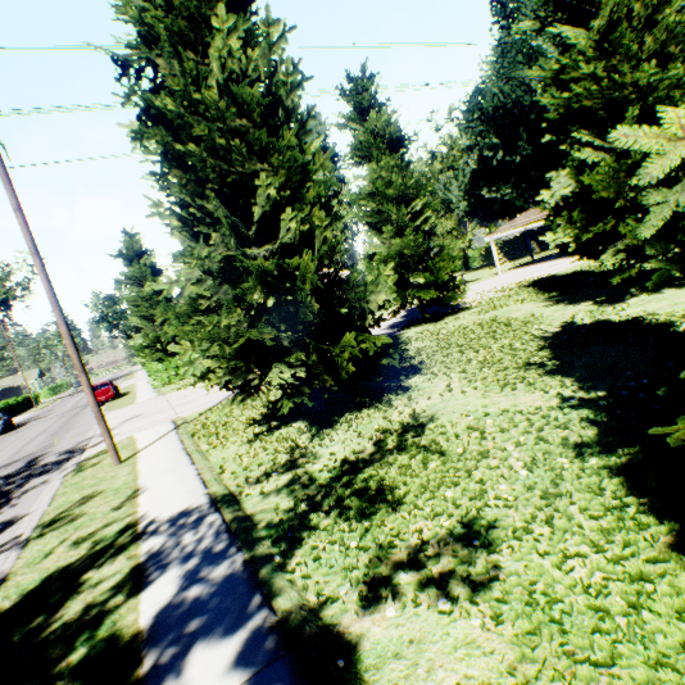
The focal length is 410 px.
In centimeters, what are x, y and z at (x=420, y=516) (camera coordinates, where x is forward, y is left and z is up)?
(474, -90, -202)

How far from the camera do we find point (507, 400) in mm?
7439

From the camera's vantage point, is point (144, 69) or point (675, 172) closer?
point (144, 69)

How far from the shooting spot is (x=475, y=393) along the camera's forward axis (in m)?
8.36

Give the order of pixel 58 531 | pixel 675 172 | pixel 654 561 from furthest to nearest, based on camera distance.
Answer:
pixel 675 172 > pixel 58 531 > pixel 654 561

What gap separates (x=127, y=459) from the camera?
11.3m

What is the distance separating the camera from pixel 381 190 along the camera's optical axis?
61.8 ft

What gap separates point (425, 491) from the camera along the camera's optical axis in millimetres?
5259

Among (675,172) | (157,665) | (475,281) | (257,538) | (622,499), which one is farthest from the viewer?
(475,281)

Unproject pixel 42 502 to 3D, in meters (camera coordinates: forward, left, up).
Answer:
(10.16, 7.44, -3.97)

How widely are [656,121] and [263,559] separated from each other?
1392 cm

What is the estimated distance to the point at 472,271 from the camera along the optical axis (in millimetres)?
62010

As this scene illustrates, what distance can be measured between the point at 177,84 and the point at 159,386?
25.9 meters

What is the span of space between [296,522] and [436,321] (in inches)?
640

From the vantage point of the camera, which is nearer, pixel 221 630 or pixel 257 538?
pixel 221 630

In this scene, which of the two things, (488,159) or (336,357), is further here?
(488,159)

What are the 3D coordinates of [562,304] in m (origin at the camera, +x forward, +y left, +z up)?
(14.80, -7.93, 1.36)

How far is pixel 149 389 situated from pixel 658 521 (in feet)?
106

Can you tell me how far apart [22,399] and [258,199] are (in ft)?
211

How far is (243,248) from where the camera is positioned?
353 inches

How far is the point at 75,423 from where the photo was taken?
24285mm

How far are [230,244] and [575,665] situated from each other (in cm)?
702

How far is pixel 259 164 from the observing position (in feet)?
25.5
